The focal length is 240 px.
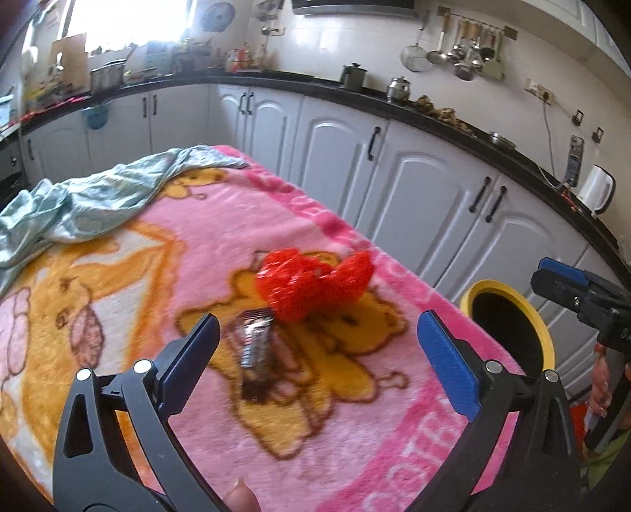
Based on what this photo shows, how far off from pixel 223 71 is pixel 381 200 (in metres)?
1.571

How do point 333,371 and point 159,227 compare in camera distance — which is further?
point 159,227

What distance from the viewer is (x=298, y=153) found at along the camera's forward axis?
39.88 inches

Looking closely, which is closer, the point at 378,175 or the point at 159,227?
the point at 159,227

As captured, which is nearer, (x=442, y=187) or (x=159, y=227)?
(x=159, y=227)

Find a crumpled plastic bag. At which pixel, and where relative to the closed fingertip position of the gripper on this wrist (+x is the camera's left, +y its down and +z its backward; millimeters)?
(312, 286), offset (3, -4, -79)

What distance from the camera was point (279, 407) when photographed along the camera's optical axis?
16.0cm

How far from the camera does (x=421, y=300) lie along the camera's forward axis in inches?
10.94

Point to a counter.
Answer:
(414,106)

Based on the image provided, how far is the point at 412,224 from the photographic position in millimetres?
805

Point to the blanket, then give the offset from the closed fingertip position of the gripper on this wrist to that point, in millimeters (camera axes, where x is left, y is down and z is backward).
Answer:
(189, 244), offset (156, -42, -143)

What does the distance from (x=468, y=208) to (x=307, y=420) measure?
736mm

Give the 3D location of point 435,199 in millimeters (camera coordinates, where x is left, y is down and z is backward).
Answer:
(-389, -166, -711)

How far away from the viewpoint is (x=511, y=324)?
1.348 ft

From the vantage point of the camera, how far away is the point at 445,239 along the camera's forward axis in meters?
0.739

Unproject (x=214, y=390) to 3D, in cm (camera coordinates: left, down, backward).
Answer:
(8.0, 11.2, -15.8)

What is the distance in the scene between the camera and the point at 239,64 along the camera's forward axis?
1.353m

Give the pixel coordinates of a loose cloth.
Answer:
(79, 201)

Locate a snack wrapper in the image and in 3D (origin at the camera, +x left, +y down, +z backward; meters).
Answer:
(254,347), at (0.050, 0.080, -0.185)

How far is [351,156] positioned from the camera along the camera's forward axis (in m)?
0.852

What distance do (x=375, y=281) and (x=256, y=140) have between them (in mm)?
1124

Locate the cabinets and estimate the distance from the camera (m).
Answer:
(343, 146), 0.854 m

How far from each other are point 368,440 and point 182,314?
20.1cm
